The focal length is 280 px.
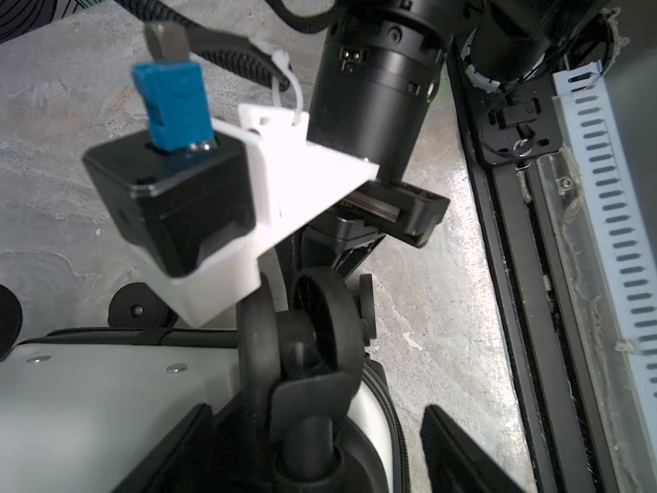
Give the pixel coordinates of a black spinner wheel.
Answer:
[324,309]

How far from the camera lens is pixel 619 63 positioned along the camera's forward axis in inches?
10.85

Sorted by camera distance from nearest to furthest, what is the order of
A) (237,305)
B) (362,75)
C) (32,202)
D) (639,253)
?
(237,305)
(362,75)
(639,253)
(32,202)

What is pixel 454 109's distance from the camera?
0.984 ft

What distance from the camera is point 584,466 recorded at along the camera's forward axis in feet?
0.834

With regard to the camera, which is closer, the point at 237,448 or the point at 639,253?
the point at 237,448

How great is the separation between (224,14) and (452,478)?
18.19 inches

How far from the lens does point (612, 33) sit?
0.274 m

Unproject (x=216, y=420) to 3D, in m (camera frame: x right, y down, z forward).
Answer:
(-0.046, 0.066, 0.114)

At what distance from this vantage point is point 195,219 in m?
0.069

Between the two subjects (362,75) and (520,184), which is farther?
(520,184)

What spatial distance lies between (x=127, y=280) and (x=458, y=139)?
41.3 cm

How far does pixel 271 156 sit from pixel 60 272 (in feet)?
1.484

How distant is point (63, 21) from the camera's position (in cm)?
40.1

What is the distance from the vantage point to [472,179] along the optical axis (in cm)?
29.2

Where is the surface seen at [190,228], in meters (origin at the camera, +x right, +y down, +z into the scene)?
(-0.034, -0.004, 0.069)

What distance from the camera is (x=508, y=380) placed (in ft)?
0.886

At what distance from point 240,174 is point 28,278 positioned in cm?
49.7
